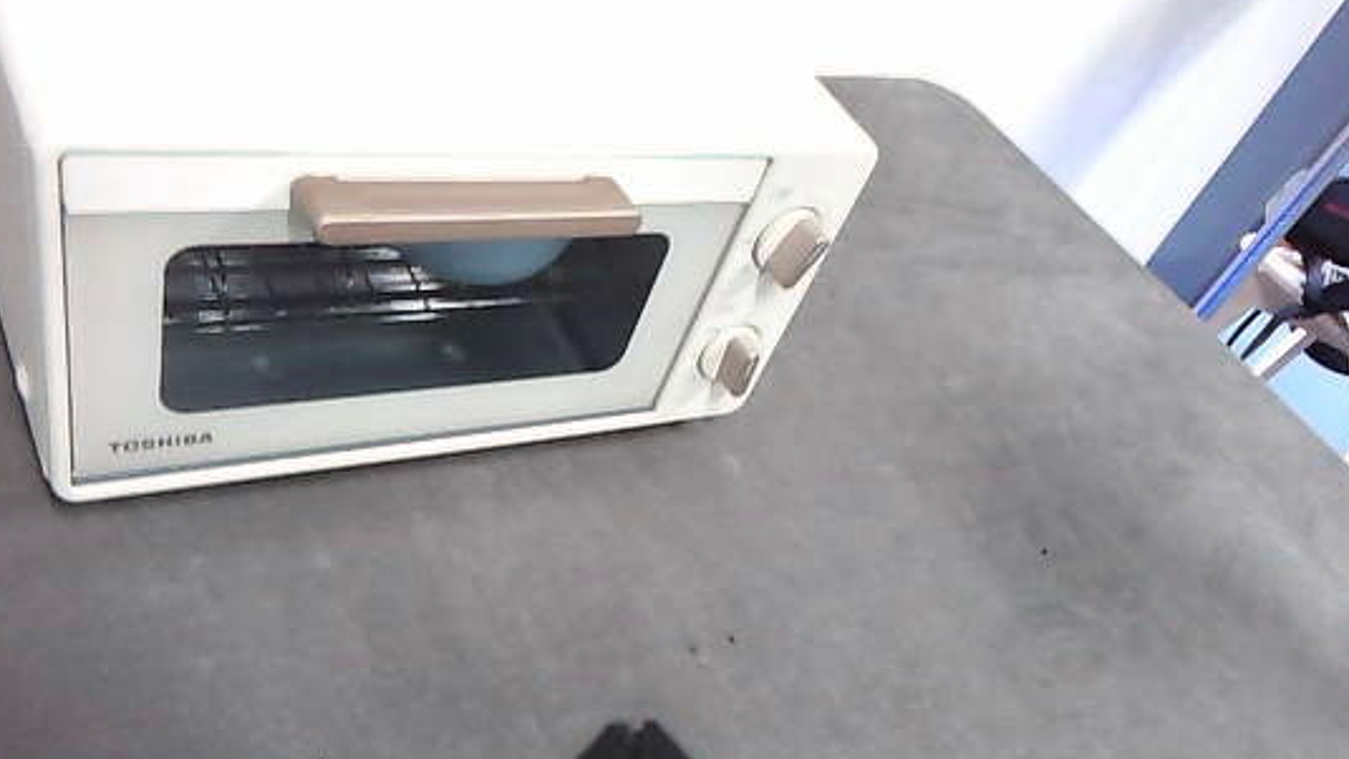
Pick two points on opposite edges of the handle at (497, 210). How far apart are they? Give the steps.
Real size ≈ 13.4 cm
Endpoints: (293, 210), (639, 210)
Size in the image = 639 - 293 = 346 px
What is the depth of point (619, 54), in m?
0.493
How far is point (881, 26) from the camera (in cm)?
103.0
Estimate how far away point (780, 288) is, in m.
0.571
